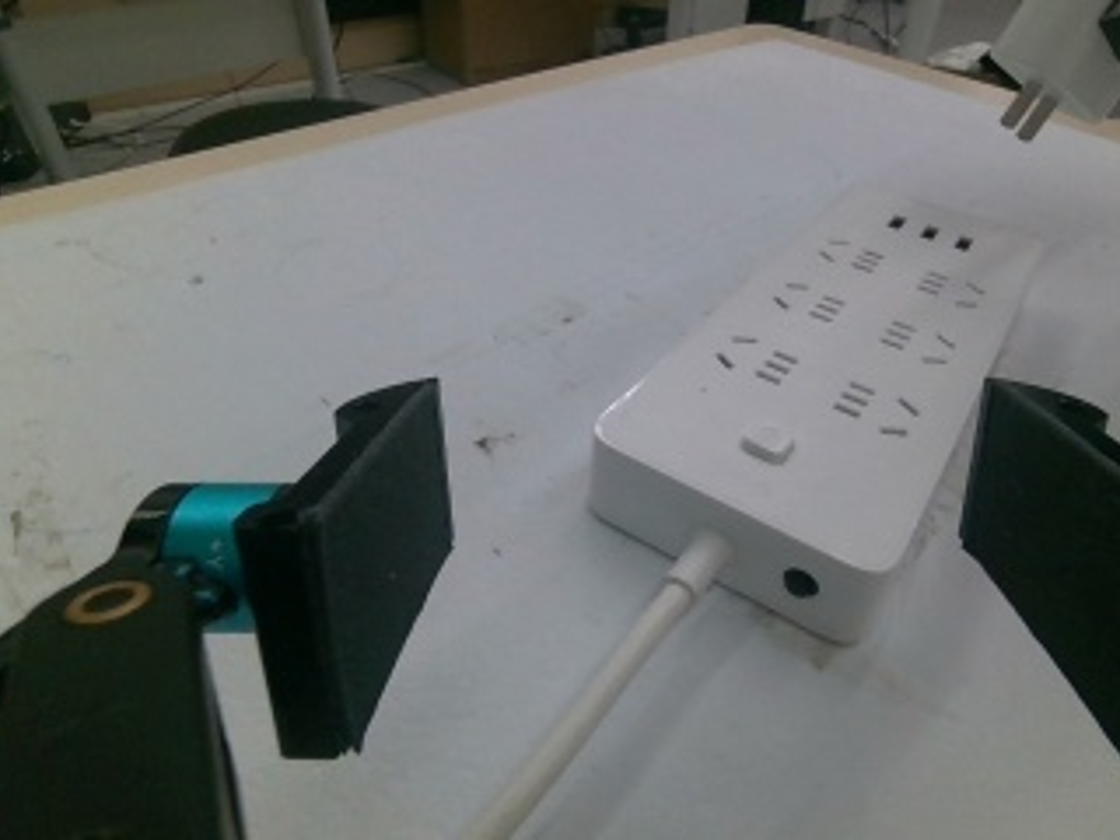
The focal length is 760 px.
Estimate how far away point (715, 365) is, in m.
0.231
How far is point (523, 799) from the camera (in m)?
0.151
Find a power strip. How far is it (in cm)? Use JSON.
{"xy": [778, 442], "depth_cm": 20.3}
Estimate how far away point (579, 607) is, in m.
0.198
